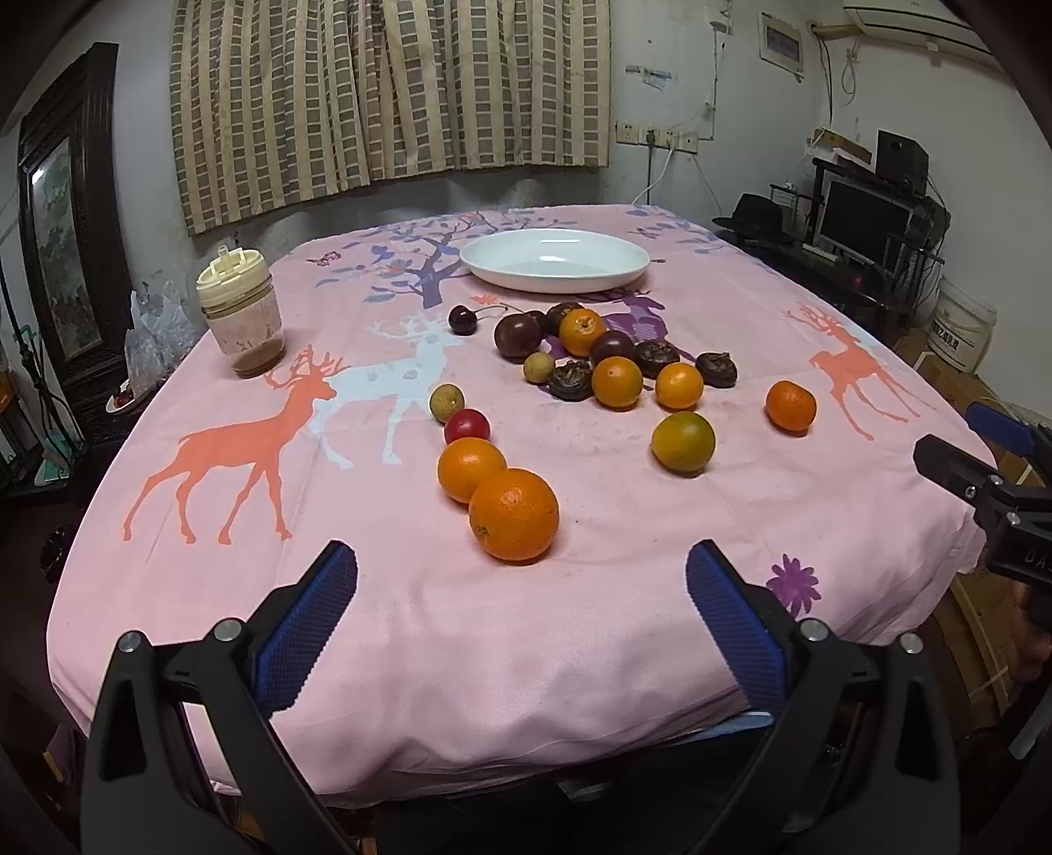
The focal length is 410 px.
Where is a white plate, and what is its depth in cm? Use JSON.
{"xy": [531, 259], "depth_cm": 54.4}
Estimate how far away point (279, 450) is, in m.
0.260
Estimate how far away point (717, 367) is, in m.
0.301
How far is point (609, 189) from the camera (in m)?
1.197
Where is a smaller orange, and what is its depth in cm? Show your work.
Pixel: (469, 461)
Edges: (442, 487), (491, 443)
Span in pixels = √((491 - 442)² + (487 - 443)²) = 66 px
Physical span ≈ 3.6 cm
Depth = focal length · physical span / span in pixels = 410 · 3.6 / 66 = 22.4 cm
